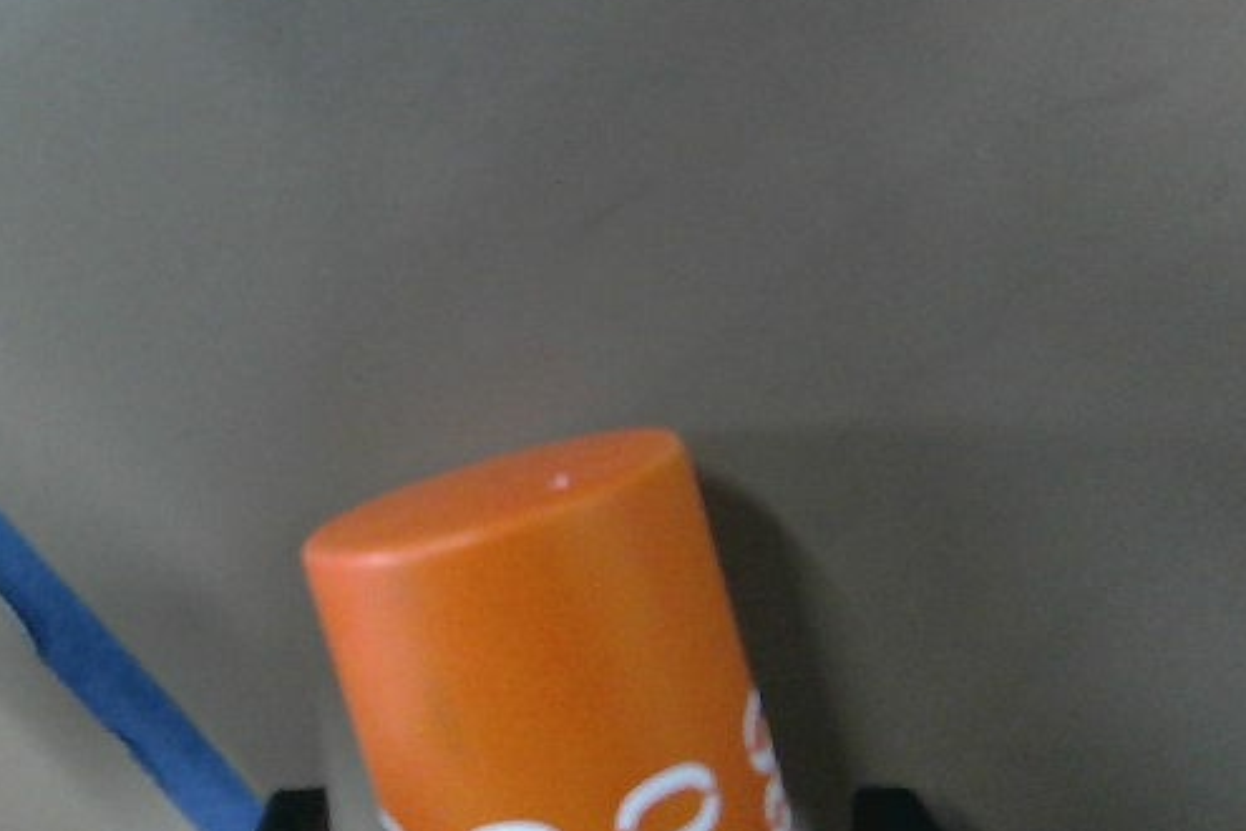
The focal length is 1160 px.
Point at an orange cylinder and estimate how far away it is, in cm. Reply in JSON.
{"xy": [557, 706], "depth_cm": 11.5}
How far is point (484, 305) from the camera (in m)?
0.155
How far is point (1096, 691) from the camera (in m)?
0.154
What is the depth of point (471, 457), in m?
0.157
